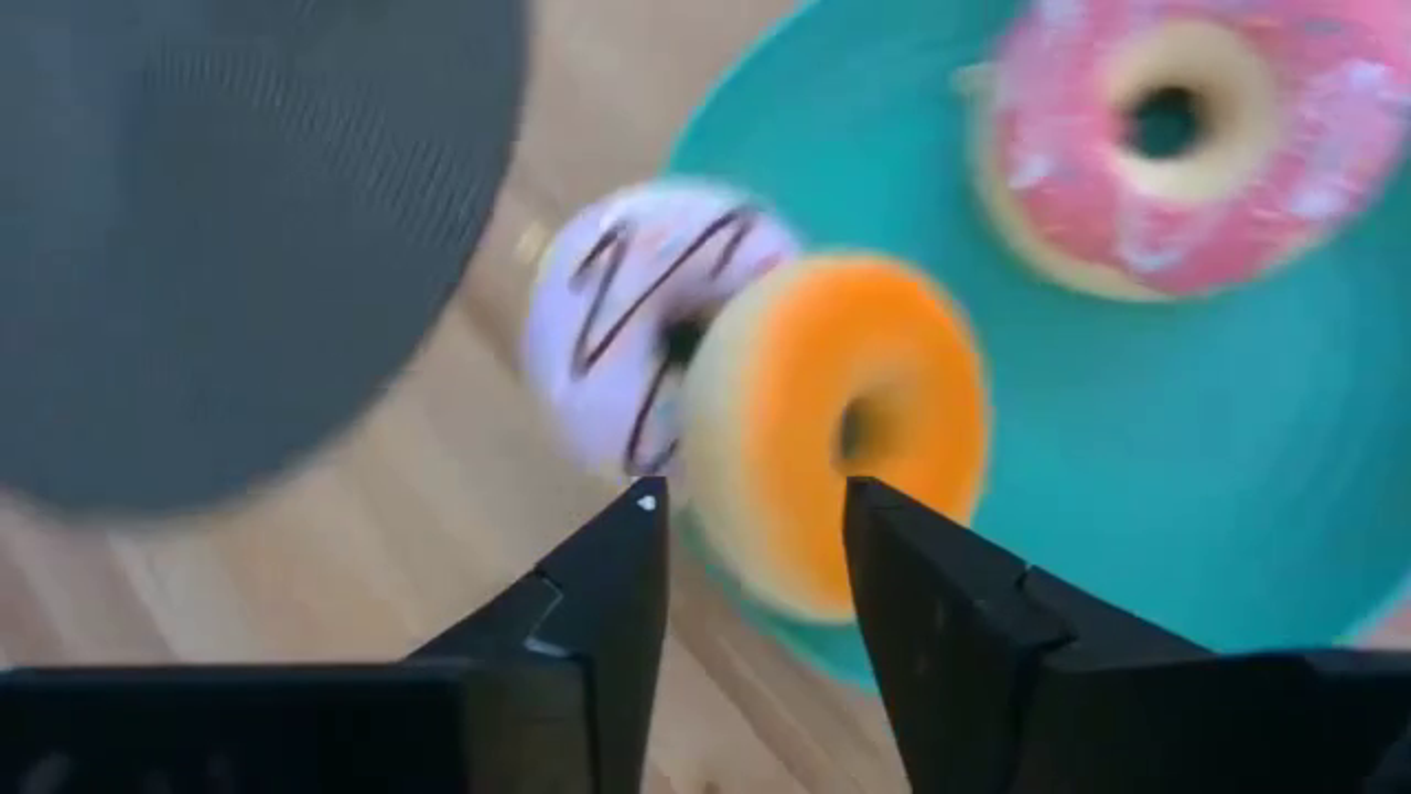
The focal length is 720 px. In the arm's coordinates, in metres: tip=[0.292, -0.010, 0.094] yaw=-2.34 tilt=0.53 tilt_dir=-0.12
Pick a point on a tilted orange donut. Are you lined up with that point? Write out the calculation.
Tilted orange donut: pixel (838, 431)
Where the gripper would land: (805, 500)
Error right in the picture ≈ 0.004 m
Error up in the picture ≈ 0.013 m
Picture right, in the arm's axes = (cos(yaw), sin(yaw)) = (cos(-2.34), sin(-2.34)) = (-0.696, -0.718)
Picture up, in the arm's axes = (-sin(yaw), cos(yaw)) = (0.718, -0.696)
Move = error right × picture right + error up × picture up = 0.004 × (-0.696, -0.718) + 0.013 × (0.718, -0.696) = (0.007, -0.012) m
Target = tip + move = (0.292, -0.010) + (0.007, -0.012) = (0.299, -0.022) m
Length of the move = √(0.007² + (-0.012)²) = 0.014 m
Lined up (within 0.02 m)? 0.014 < 0.02, so yes
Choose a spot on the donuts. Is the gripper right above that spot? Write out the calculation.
Donuts: pixel (759, 387)
Where the gripper would land: (805, 500)
Error right in the picture ≈ -0.007 m
Error up in the picture ≈ 0.021 m
Picture right, in the arm's axes = (cos(yaw), sin(yaw)) = (cos(-2.34), sin(-2.34)) = (-0.696, -0.718)
Picture up, in the arm's axes = (-sin(yaw), cos(yaw)) = (0.718, -0.696)
Move = error right × picture right + error up × picture up = -0.007 × (-0.696, -0.718) + 0.021 × (0.718, -0.696) = (0.020, -0.010) m
Target = tip + move = (0.292, -0.010) + (0.020, -0.010) = (0.312, -0.020) m
Length of the move = √(0.020² + (-0.010)²) = 0.022 m
Lined up (within 0.02 m)? 0.022 ≥ 0.02, so no
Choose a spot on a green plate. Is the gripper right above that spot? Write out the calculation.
Green plate: pixel (1235, 420)
Where the gripper would land: (805, 500)
Error right in the picture ≈ 0.091 m
Error up in the picture ≈ 0.016 m
Picture right, in the arm's axes = (cos(yaw), sin(yaw)) = (cos(-2.34), sin(-2.34)) = (-0.696, -0.718)
Picture up, in the arm's axes = (-sin(yaw), cos(yaw)) = (0.718, -0.696)
Move = error right × picture right + error up × picture up = 0.091 × (-0.696, -0.718) + 0.016 × (0.718, -0.696) = (-0.052, -0.076) m
Target = tip + move = (0.292, -0.010) + (-0.052, -0.076) = (0.240, -0.086) m
Length of the move = √((-0.052)² + (-0.076)²) = 0.092 m
Lined up (within 0.02 m)? 0.092 ≥ 0.02, so no
